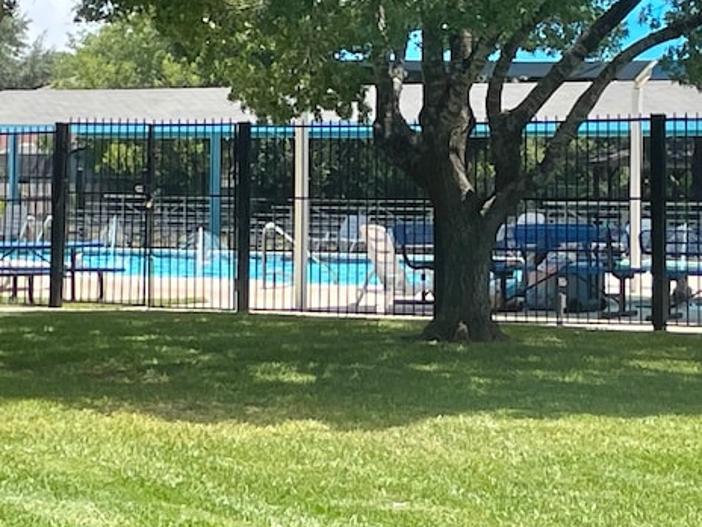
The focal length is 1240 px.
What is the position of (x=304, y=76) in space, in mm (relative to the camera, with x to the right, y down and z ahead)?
(-542, -2195, 14521)

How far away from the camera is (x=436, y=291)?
13.9 metres

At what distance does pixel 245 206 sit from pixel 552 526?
10.6 m

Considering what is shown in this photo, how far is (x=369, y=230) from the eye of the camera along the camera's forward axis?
16596 millimetres

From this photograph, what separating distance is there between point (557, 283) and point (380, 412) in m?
7.20

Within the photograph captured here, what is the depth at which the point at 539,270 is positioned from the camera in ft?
55.3

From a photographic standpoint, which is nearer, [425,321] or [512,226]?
[425,321]

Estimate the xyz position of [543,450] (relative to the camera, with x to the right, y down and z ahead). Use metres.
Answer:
(1.08, 1.04, 6.99)

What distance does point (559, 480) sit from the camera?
20.5 ft

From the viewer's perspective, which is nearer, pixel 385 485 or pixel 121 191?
pixel 385 485

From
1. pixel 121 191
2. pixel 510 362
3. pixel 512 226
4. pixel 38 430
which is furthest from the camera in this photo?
pixel 121 191

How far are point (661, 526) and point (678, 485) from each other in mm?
831

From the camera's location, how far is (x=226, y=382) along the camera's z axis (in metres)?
9.62

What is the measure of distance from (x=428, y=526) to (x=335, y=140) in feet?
53.6

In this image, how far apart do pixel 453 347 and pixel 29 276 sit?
7.09 m

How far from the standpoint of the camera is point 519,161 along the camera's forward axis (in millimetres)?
12107

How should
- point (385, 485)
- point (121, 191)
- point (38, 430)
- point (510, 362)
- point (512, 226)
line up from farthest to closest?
1. point (121, 191)
2. point (512, 226)
3. point (510, 362)
4. point (38, 430)
5. point (385, 485)

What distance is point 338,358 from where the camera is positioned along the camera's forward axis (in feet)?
36.3

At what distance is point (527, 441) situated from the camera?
7.27 m

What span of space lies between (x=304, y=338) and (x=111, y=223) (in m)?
11.0

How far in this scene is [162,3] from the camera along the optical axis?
1380 centimetres

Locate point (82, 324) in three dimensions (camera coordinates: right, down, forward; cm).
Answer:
(-295, 67, 1361)

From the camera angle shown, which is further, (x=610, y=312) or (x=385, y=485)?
(x=610, y=312)
